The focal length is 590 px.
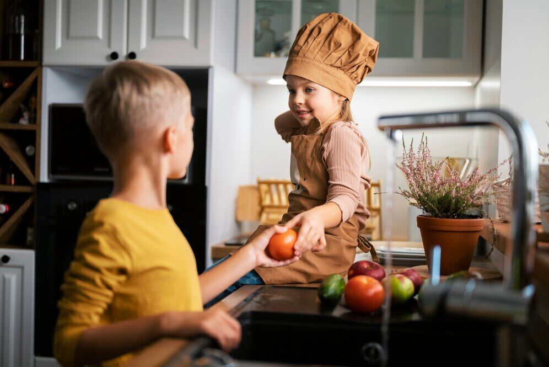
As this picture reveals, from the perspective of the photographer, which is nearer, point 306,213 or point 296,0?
point 306,213

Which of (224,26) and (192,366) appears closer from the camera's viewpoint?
(192,366)

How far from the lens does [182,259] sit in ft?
2.87

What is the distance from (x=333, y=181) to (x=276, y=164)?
168 centimetres

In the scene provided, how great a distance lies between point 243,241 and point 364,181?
1224 mm

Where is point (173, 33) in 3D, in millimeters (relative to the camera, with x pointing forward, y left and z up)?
(2387, 409, 609)

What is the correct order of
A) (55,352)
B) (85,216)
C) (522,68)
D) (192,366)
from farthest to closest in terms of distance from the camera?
(85,216) > (522,68) > (55,352) > (192,366)

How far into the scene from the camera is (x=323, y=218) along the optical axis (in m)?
1.23

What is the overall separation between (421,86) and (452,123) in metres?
2.26

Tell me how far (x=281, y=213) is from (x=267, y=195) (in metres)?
0.11

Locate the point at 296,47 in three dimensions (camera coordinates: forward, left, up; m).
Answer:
(1.50, -0.06, 0.35)

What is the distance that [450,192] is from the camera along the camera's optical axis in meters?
1.42

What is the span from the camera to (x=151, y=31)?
95.0 inches

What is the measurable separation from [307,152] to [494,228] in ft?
1.57

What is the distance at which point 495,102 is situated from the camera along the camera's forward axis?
80.9 inches

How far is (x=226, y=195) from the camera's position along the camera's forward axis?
262 centimetres

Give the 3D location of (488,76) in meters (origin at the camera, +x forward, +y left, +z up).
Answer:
(2.29, -0.83, 0.42)

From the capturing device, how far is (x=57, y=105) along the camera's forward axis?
244 centimetres

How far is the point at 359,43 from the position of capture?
148 centimetres

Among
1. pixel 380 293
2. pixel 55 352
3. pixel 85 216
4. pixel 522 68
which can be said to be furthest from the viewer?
pixel 85 216

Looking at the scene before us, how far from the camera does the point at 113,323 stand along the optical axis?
0.80 m

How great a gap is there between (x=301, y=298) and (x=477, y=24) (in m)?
1.76

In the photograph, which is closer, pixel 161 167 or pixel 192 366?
pixel 192 366
